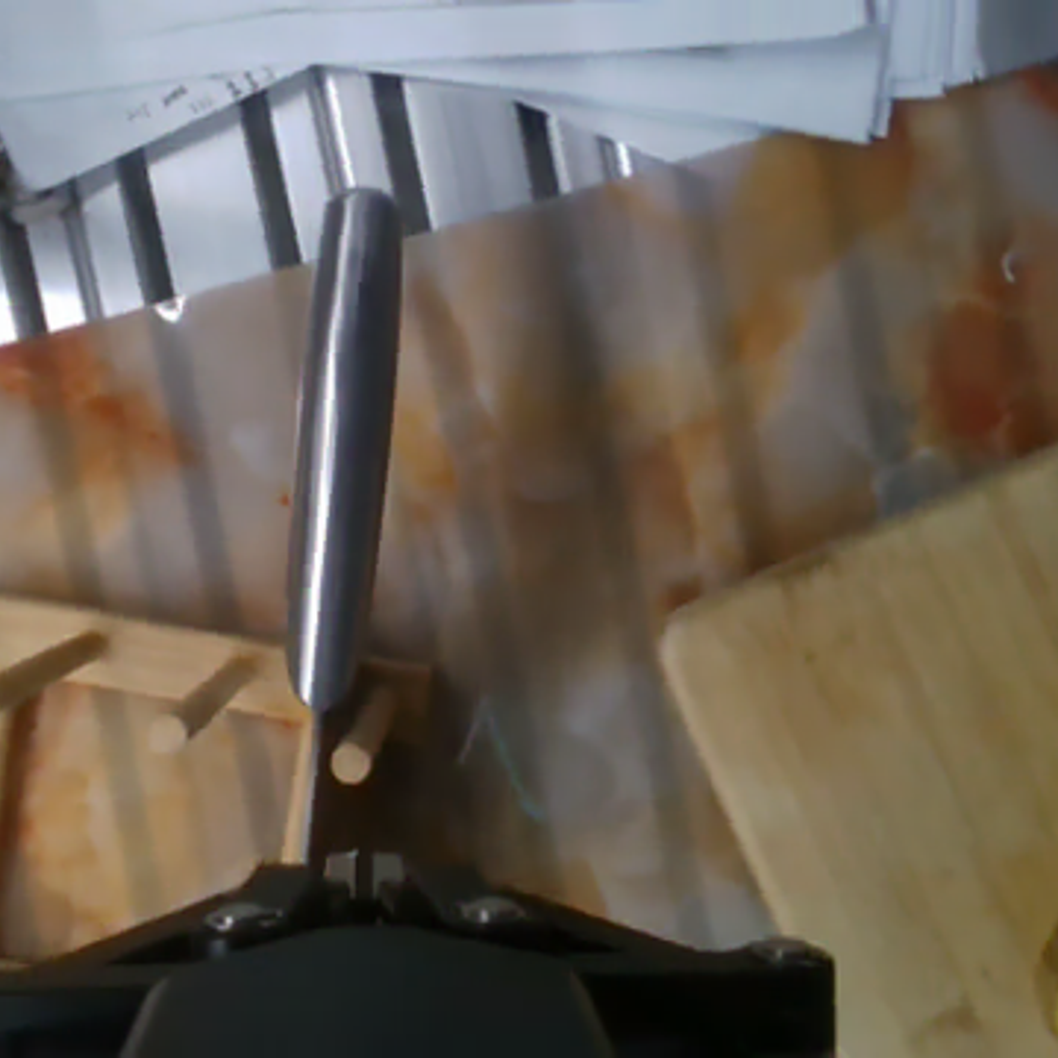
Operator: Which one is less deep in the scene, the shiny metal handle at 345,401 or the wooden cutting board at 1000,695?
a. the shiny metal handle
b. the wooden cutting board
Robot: a
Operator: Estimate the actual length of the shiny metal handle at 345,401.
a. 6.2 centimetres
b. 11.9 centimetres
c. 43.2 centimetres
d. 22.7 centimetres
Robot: b
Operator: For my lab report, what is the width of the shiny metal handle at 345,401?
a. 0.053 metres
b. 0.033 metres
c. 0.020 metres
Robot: c
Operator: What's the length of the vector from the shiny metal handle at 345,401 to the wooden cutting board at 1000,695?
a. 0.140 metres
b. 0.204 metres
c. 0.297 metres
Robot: b
